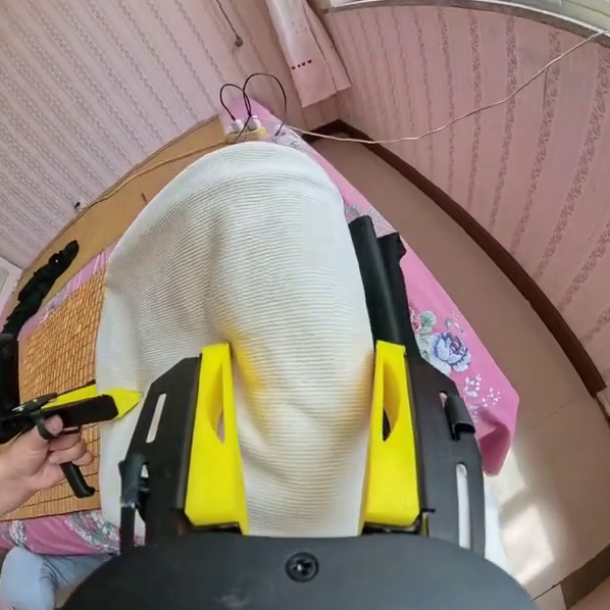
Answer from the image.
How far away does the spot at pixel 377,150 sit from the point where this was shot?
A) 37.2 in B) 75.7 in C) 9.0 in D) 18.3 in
B

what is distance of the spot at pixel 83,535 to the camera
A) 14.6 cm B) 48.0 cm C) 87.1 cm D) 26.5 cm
B

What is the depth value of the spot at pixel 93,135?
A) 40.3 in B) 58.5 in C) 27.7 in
B

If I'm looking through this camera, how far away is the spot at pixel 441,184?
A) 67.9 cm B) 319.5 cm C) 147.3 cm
C

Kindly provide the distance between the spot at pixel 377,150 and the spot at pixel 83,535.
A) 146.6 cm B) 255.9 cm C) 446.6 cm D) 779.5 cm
B

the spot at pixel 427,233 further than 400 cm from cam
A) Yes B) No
B

